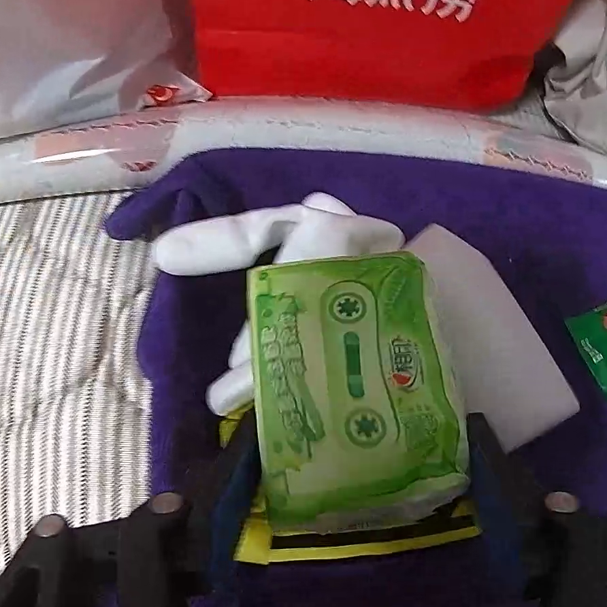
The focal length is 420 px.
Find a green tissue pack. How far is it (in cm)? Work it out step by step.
Pixel: (361, 414)
Endpoints: (255, 402), (454, 383)
Apparent span = sqrt((454 - 255)^2 + (402 - 383)^2) = 200 px
Physical span ≈ 5.1 cm
Depth = focal length * physical span / apparent span = 420 * 5.1 / 200 = 10.7 cm
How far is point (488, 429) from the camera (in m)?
0.103
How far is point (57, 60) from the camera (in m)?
0.141
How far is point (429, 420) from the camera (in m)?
0.101
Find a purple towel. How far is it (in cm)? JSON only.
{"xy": [565, 245], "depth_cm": 23.0}
